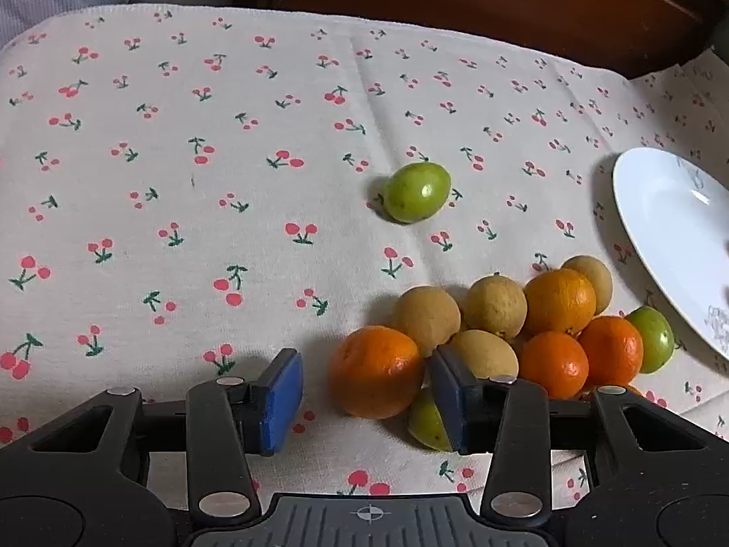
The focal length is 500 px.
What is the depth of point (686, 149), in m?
0.409
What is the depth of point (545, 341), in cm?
19.0
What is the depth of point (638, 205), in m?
0.301
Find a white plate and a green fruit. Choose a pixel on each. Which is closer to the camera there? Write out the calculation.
White plate: pixel (683, 222), depth ≈ 31.8 cm
Green fruit: pixel (416, 189), depth ≈ 22.5 cm
Comparison: 22.5 < 31.8
Closer to the camera: green fruit
